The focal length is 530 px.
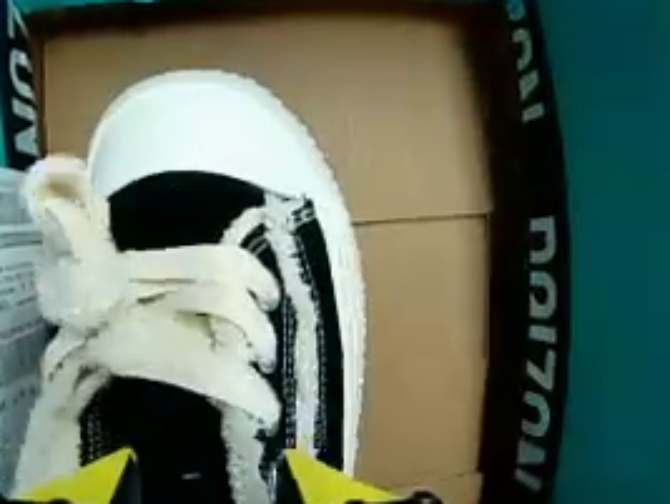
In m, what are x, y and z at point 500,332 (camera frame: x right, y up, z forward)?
(0.084, -0.039, 0.255)

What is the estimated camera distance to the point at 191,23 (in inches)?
8.60

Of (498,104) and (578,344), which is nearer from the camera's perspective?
(578,344)

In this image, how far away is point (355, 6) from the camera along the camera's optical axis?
0.23 meters

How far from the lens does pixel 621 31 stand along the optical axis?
0.16 metres

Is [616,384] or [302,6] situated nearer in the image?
[616,384]

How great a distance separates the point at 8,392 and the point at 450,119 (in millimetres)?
217

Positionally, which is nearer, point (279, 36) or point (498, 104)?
point (279, 36)

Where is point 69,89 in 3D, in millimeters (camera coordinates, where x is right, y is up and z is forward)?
(-115, 74, 206)

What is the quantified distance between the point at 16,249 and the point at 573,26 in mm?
223

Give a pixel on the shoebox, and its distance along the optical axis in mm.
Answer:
(608, 179), 181 mm

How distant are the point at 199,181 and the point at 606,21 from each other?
156 mm

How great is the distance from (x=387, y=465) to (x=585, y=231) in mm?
141

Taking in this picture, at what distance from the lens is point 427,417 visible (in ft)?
0.82

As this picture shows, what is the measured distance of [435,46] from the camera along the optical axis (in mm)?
243

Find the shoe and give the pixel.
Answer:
[194, 339]

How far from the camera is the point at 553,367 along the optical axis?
223mm

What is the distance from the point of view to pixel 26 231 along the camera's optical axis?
16.2 cm

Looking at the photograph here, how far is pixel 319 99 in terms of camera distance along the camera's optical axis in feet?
0.77
